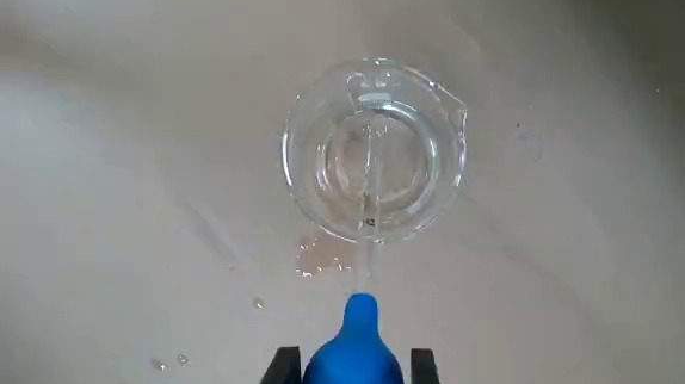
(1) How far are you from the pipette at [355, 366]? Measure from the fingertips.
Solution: 0.6 centimeters
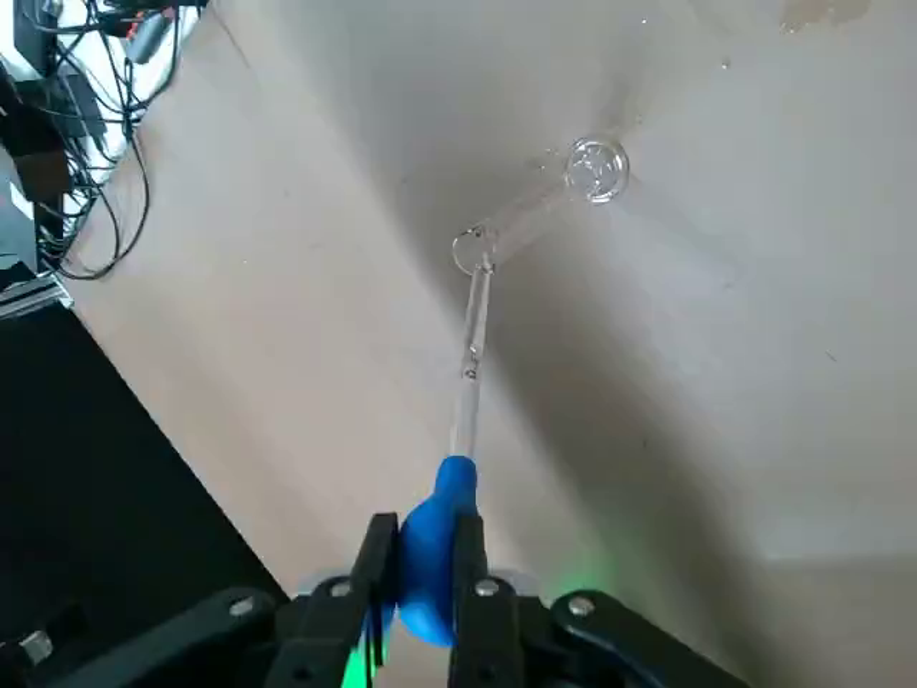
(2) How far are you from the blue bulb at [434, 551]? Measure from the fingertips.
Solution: 1.5 centimeters
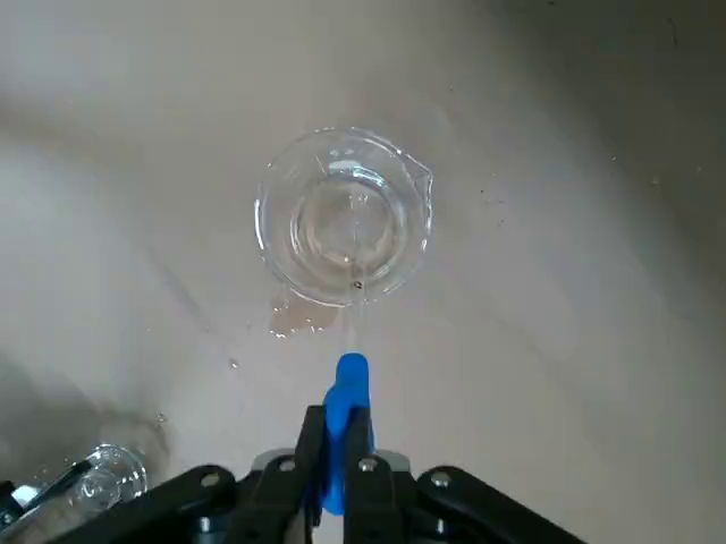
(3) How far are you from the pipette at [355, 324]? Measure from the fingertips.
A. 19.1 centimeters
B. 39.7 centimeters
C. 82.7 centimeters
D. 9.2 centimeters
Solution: A
